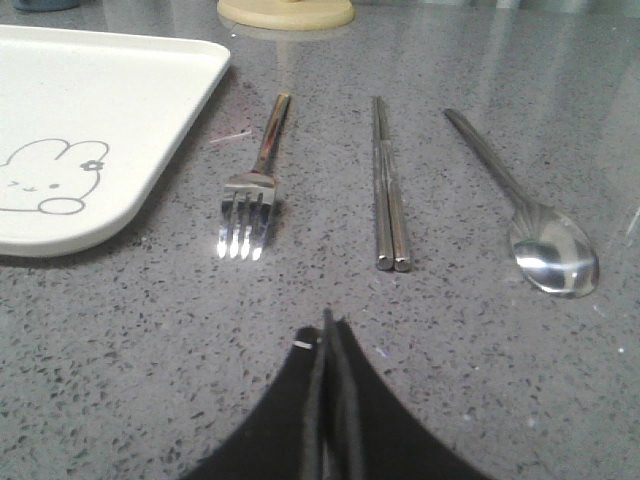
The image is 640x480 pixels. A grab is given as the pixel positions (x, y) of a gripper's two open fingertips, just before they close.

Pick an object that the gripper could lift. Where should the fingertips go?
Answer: [[199, 210], [298, 217]]

